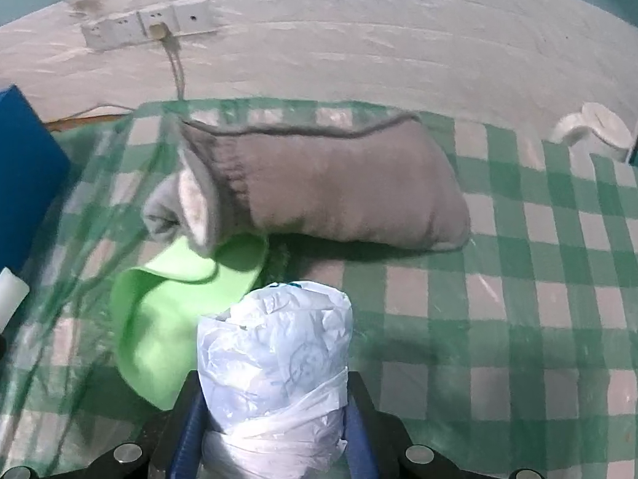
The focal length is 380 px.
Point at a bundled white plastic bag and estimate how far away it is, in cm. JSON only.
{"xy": [274, 356], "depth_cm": 9.5}
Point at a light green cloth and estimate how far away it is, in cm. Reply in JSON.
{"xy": [158, 301], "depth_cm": 23.6}
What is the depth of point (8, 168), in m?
0.253
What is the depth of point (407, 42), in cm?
59.3
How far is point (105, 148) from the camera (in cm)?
32.2
